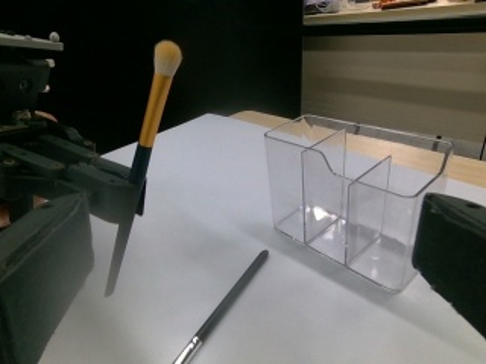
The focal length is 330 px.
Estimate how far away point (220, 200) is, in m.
0.39
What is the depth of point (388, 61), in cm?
137.3
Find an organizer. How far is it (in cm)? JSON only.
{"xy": [365, 178], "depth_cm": 24.2}
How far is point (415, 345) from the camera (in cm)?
20.6
